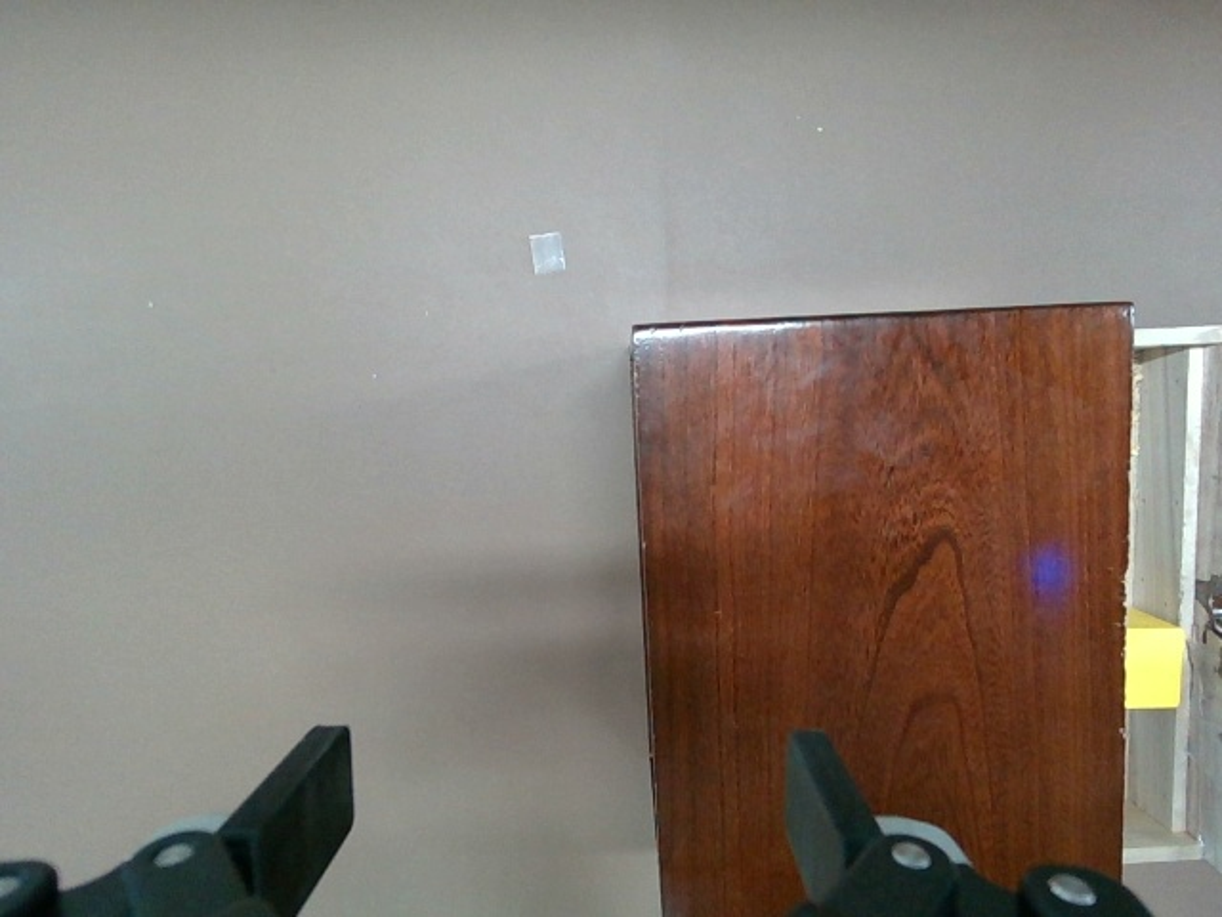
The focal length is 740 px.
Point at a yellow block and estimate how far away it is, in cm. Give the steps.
Position in the image: (1152, 640)
Edges: (1151, 707), (1156, 617)
Span in pixels = √((1156 - 1151)² + (707 - 617)²) = 90 px
Actual span ≈ 5.3 cm
Distance = focal length × actual span / span in pixels = 740 × 5.3 / 90 = 43.6 cm
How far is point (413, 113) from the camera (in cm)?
56.3
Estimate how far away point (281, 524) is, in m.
0.596
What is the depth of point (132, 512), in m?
0.595
